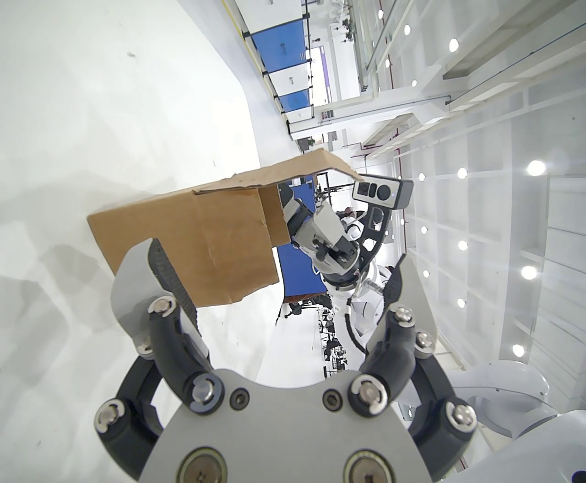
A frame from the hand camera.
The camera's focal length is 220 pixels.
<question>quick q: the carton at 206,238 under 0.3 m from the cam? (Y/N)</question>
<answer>Y</answer>
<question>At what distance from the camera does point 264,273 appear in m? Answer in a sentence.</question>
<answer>From the viewpoint of this photo, point 264,273 is 0.15 m away.</answer>
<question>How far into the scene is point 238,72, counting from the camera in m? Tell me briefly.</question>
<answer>In camera coordinates, point 238,72 has a depth of 2.80 m.</answer>
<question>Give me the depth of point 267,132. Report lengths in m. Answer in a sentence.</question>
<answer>Relative to the camera, point 267,132 sits at a depth of 3.88 m.</answer>
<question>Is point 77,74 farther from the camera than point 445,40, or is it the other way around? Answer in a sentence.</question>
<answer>Of point 77,74 and point 445,40, the camera is farther from point 445,40.</answer>
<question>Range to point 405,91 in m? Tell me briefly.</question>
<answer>By my estimate, point 405,91 is 4.30 m from the camera.</answer>
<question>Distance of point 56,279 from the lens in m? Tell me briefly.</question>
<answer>Point 56,279 appears at a camera distance of 0.12 m.</answer>
